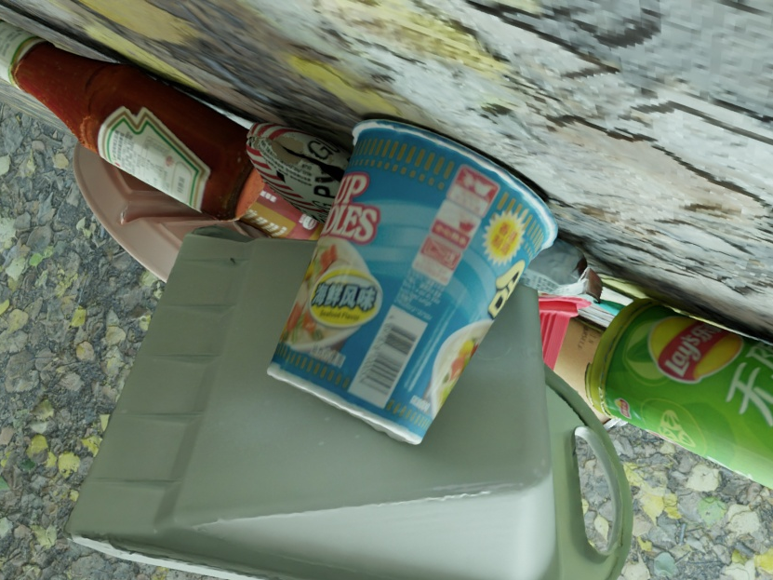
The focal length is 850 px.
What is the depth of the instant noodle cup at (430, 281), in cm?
35.9
